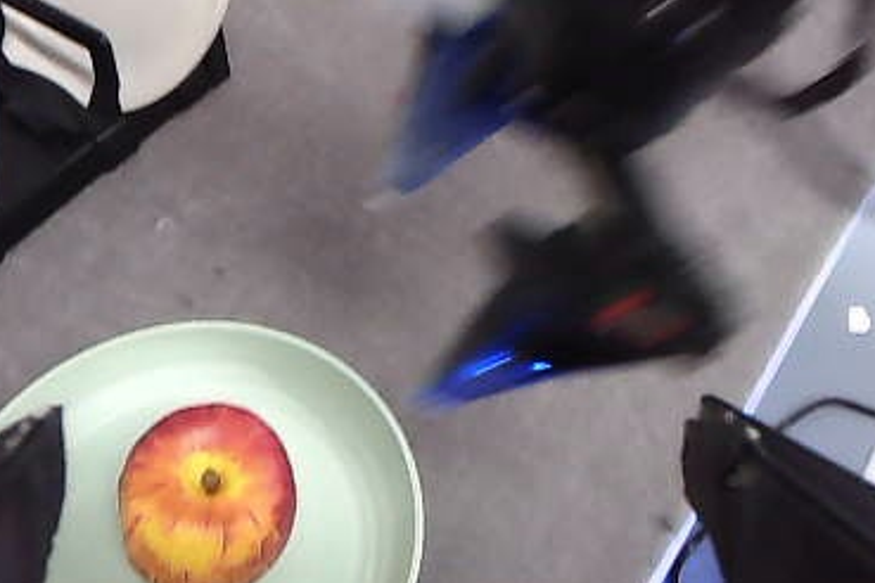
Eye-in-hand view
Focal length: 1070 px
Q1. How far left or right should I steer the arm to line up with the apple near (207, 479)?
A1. From here, 0.068 m left.

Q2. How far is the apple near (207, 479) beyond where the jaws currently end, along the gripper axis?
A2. About 0.249 m, forward only.

